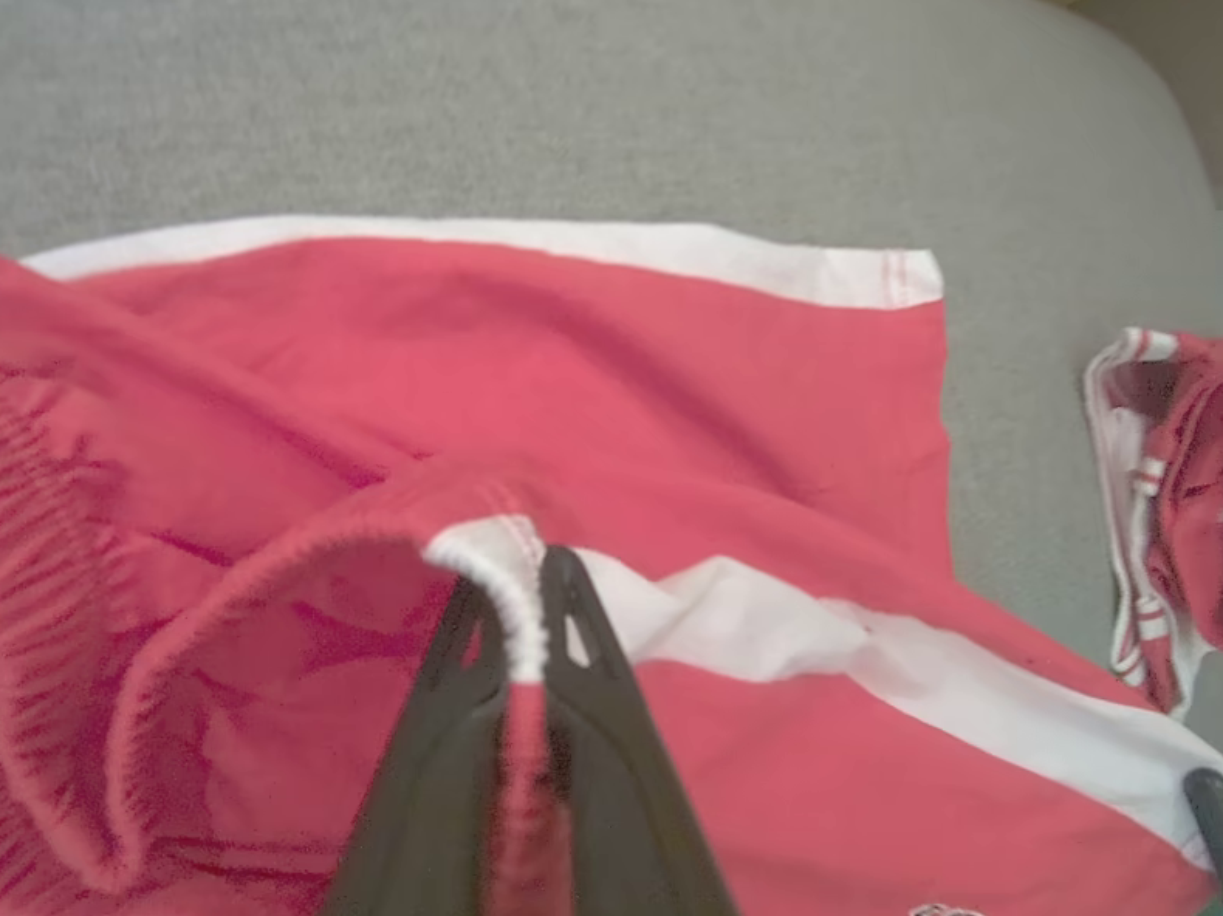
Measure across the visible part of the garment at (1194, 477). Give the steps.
True span ≈ 12.7 cm
Edge pixels: (1180, 334), (1212, 648)
Span in pixels = √((1212 − 1180)² + (648 − 334)²) = 316 px
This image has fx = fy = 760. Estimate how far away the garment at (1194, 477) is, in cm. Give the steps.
Depth = focal length × true span / span in pixels = 760 × 12.7 / 316 = 30.5 cm
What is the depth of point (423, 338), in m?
0.16
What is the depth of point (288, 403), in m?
0.14
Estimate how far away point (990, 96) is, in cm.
29.5
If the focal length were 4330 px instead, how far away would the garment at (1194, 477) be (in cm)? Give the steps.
Depth = focal length × true span / span in pixels = 4330 × 12.7 / 316 = 174.0 cm
